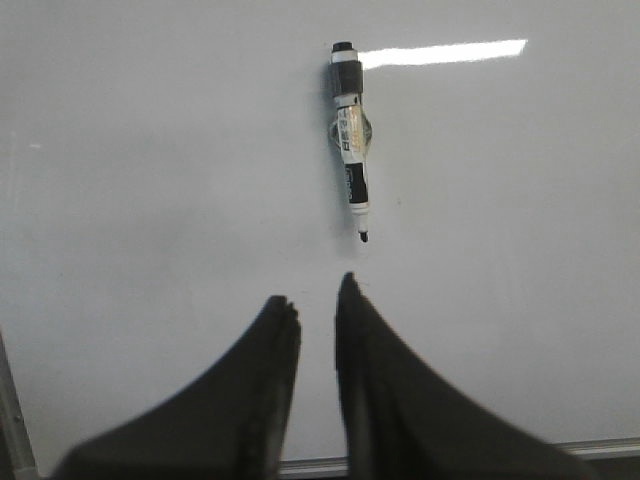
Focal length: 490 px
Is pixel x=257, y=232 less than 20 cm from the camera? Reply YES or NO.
NO.
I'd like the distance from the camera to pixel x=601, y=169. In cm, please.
36.2
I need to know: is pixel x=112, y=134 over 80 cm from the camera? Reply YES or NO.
NO.
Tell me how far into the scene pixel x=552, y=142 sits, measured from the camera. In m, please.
0.358
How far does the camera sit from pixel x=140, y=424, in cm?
6.6
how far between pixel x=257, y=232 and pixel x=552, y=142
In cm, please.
22.7
